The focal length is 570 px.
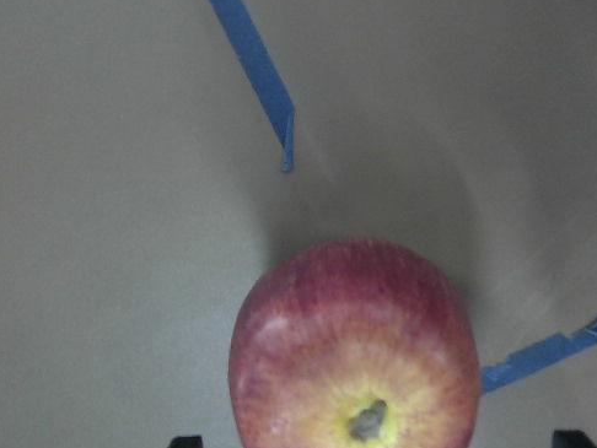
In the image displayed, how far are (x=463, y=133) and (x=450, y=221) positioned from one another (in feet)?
0.100

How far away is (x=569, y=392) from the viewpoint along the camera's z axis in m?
0.198

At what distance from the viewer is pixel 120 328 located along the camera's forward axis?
21.6 centimetres

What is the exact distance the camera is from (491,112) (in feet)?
0.621

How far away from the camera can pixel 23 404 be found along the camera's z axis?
0.738 feet

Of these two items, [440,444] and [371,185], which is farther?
[371,185]

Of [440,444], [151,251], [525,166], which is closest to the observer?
[440,444]

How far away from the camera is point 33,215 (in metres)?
0.214

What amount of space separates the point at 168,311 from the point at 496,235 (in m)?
0.121

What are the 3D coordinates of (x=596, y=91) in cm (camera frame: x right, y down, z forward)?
(9.8, -4.4, 18.4)

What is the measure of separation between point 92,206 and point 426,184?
11.9 centimetres

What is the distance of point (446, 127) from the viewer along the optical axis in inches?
7.54

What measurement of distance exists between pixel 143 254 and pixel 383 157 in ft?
0.306

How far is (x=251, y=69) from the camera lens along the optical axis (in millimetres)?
197

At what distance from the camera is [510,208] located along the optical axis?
19.2 centimetres

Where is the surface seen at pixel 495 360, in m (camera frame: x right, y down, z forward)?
(0.071, 0.049, 0.200)

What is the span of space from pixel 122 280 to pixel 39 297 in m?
0.033

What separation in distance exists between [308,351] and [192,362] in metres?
0.085

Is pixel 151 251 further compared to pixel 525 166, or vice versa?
pixel 151 251

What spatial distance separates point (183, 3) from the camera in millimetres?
197

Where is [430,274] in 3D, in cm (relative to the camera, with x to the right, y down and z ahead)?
(3.8, 1.4, 16.2)

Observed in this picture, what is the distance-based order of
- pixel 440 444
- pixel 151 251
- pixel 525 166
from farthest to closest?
pixel 151 251, pixel 525 166, pixel 440 444

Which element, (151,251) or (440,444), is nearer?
(440,444)
